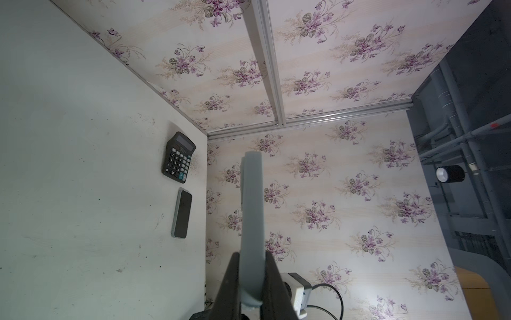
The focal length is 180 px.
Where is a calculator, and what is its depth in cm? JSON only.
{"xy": [180, 149], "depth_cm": 62.9}
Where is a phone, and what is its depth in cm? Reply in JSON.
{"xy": [183, 203], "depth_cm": 64.2}
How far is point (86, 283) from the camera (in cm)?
34.0
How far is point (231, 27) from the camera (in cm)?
47.1
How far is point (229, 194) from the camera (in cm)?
90.4
